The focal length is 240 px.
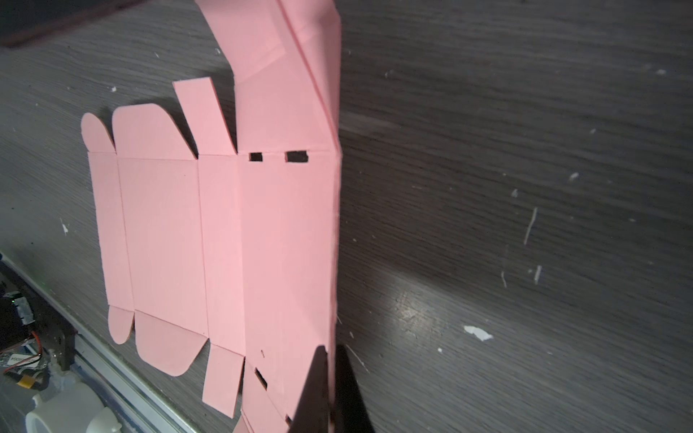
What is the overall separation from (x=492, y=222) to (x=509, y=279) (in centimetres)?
2.8

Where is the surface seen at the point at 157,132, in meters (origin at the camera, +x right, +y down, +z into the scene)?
(-0.130, -0.061, 0.183)

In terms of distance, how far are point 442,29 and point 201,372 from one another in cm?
28.9

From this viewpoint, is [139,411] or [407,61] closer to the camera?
[407,61]

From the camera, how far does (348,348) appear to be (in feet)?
0.518

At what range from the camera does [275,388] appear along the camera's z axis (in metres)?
0.142

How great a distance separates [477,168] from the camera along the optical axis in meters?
0.116

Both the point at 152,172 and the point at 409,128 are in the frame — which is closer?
the point at 409,128

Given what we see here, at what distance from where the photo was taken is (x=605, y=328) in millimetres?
107

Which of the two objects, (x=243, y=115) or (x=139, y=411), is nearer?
(x=243, y=115)

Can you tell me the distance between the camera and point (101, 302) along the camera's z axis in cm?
27.1

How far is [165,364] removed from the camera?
22.9 centimetres

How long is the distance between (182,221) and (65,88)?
197 millimetres

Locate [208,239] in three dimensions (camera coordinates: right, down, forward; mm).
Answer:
(-87, 14, 174)

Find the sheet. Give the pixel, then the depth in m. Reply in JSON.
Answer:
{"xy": [225, 232], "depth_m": 0.166}

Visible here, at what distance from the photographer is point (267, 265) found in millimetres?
138

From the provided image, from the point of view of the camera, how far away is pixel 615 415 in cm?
11.0

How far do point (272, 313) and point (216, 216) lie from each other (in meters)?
0.075
